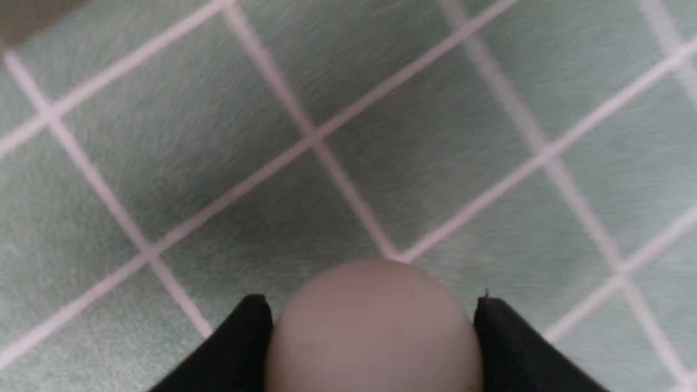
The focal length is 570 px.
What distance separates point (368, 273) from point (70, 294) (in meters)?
0.073

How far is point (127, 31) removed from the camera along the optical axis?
0.436ft

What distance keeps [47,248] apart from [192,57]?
0.054 m

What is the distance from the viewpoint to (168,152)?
0.134m

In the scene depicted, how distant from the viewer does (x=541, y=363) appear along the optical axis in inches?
3.48

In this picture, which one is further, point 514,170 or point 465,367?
point 514,170

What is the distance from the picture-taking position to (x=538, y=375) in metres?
0.085

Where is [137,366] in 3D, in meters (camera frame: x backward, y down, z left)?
(-0.133, 0.039, 0.048)

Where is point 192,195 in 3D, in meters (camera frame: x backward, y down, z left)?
(-0.135, 0.000, 0.037)

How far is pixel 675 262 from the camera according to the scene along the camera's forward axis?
0.500ft

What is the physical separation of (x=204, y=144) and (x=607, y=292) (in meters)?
0.109

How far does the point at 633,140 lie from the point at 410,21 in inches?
2.65

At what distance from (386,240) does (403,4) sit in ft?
0.193

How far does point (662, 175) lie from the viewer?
0.499 feet

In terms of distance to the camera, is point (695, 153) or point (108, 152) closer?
point (108, 152)

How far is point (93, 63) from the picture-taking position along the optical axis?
132 millimetres

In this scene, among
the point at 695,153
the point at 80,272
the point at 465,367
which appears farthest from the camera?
the point at 695,153

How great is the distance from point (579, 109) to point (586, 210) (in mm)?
26

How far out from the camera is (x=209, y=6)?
0.136 m

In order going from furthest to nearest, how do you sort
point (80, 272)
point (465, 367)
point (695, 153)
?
point (695, 153) → point (80, 272) → point (465, 367)

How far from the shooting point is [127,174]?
13.3 centimetres

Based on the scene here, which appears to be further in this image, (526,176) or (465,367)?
(526,176)

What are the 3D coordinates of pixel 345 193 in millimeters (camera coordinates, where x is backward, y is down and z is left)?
(-140, -1, 1)
